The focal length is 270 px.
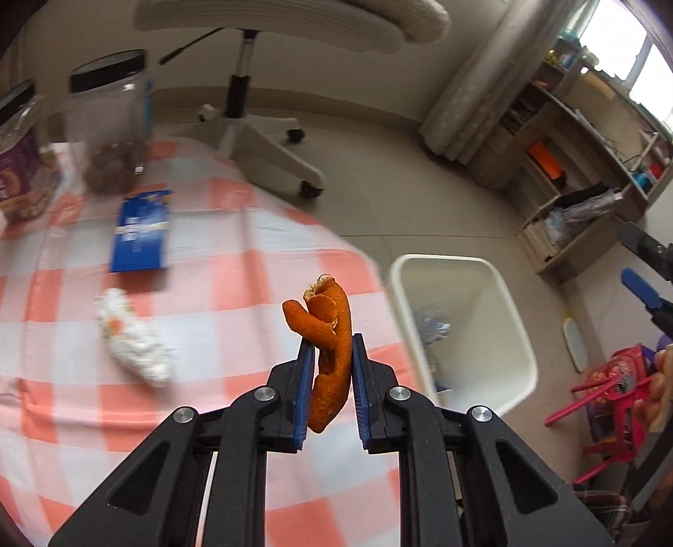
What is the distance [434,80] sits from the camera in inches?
40.62

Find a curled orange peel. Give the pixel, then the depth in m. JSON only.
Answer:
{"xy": [326, 336], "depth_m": 0.097}

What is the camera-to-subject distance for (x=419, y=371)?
0.239m

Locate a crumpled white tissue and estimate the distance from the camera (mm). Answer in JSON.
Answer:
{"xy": [134, 341], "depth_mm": 142}

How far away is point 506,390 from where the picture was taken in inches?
12.59

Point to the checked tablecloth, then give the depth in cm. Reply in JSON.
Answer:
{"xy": [233, 268], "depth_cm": 23.2}

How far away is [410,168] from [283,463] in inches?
44.70

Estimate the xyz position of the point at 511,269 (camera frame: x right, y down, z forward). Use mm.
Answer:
(730, -21, 939)

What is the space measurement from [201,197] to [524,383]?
49.2 cm

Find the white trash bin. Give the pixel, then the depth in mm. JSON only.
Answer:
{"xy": [514, 336], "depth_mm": 337}

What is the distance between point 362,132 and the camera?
1100 millimetres

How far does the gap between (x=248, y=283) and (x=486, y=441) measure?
0.713 feet

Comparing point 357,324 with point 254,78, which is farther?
point 254,78

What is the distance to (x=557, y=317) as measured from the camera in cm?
91.4

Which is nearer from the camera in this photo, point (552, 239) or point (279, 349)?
point (279, 349)

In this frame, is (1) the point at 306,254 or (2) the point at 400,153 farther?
(2) the point at 400,153

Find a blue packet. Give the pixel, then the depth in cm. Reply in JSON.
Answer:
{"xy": [141, 229], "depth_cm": 19.5}

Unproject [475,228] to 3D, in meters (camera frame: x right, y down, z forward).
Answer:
(0.574, -0.188, 0.987)

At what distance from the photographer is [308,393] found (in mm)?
81

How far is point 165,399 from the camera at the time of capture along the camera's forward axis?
0.153 m

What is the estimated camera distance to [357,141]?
3.350 feet

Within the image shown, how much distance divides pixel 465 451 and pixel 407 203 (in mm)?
901
